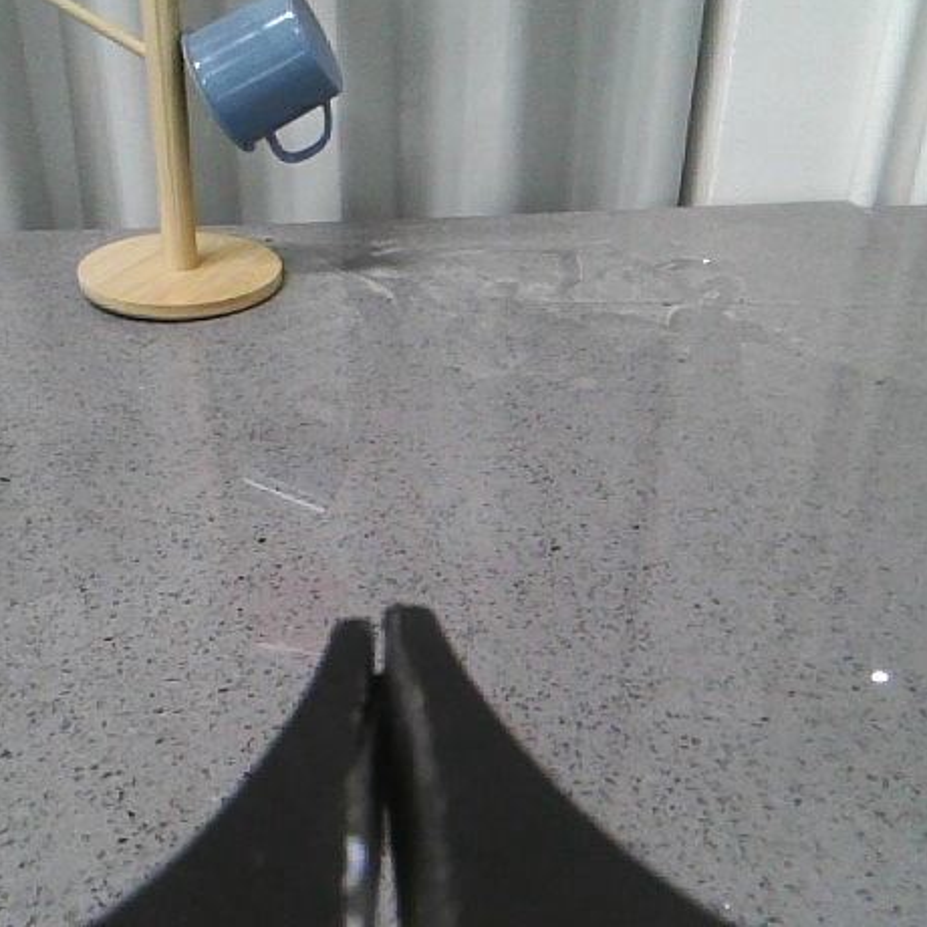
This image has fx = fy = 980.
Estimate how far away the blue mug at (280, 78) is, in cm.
56.9
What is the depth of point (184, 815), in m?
0.265
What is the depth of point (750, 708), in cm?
29.6
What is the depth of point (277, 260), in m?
0.629
